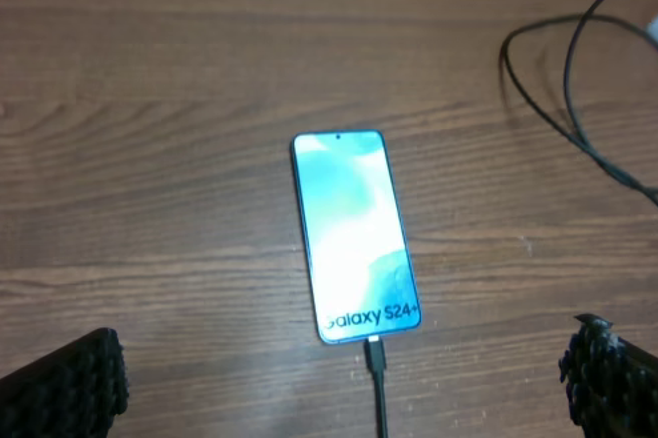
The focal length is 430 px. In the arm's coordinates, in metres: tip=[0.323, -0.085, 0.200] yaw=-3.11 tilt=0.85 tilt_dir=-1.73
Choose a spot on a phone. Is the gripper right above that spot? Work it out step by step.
Phone: at (353, 233)
Going straight down, the gripper lands at: (263, 361)
Error right in the image ≈ 0.060 m
Error up in the image ≈ 0.089 m
Image right, in the arm's axes = (cos(yaw), sin(yaw)) = (cos(-3.11), sin(-3.11)) = (-1.000, -0.032)
Image up, in the arm's axes = (-sin(yaw), cos(yaw)) = (0.032, -1.000)
Move = error right × image right + error up × image up = 0.060 × (-1.000, -0.032) + 0.089 × (0.032, -1.000) = (-0.057, -0.091) m
Target = tip + move = (0.323, -0.085) + (-0.057, -0.091) = (0.266, -0.176) m
Length of the move = √((-0.057)² + (-0.091)²) = 0.107 m
Lined up (within 0.02 m)? 0.107 ≥ 0.02, so no
